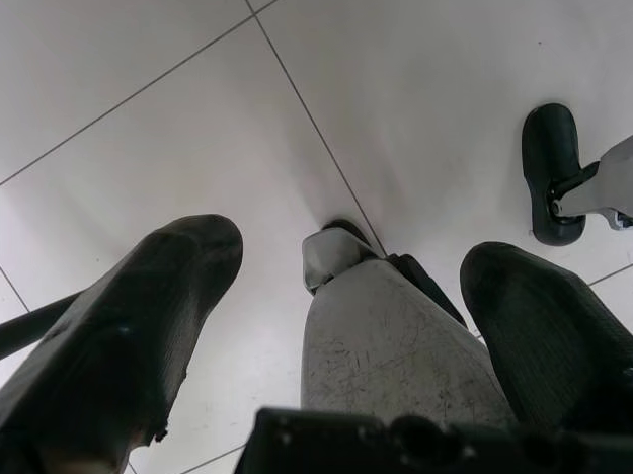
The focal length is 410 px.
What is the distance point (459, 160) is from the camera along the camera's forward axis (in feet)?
1.82

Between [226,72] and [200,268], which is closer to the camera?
[200,268]

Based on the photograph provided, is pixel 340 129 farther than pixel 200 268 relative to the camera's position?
Yes

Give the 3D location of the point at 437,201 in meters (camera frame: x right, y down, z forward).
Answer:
(0.167, -0.049, 0.565)

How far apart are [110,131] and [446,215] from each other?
48.1cm

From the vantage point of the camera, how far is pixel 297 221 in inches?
22.72

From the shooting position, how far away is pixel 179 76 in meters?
0.56

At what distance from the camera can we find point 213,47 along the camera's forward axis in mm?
545

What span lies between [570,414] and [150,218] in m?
0.59

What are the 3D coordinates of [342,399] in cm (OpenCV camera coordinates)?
(0.7, 4.4, 11.2)

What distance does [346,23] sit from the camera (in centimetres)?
53.3

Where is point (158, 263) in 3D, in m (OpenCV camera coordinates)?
(-0.026, 0.005, 0.069)

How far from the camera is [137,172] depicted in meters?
0.58

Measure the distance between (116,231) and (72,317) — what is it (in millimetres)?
591

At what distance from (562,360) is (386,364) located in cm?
6.0

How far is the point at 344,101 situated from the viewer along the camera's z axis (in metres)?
0.55

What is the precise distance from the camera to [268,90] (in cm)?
55.1

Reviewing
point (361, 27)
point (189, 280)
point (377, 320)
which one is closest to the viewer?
point (189, 280)

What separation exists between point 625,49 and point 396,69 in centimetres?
29.7

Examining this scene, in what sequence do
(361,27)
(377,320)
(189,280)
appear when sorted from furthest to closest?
(361,27) > (377,320) > (189,280)

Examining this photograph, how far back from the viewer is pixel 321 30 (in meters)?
0.54

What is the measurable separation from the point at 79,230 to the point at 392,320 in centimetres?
59.2

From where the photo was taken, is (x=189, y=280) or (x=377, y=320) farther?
(x=377, y=320)
